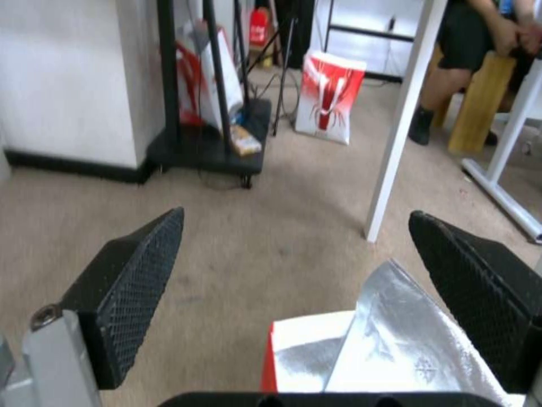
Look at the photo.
Q: What's the z-distance of point column 311, row 98 from the camera? Reply in plain English.
A: It's about 140.8 centimetres away.
Q: Using depth, how far is point column 311, row 98 from point column 339, row 81? Reply in plain English.
A: roughly 14.6 centimetres
Q: camera to point column 525, row 231 distance pls
Reply in plain English.
A: Close to 104.4 centimetres.
Q: Can you measure point column 134, row 169 to point column 378, row 221? Reply in plain English.
A: 82.7 centimetres
Q: Which is farther away in this picture, point column 134, row 169 or point column 339, row 81? Reply in plain English.
A: Point column 339, row 81 sits farther back.
Q: What's the range from the camera to point column 465, row 372? Reply in plain English.
A: Estimated at 29.4 centimetres.
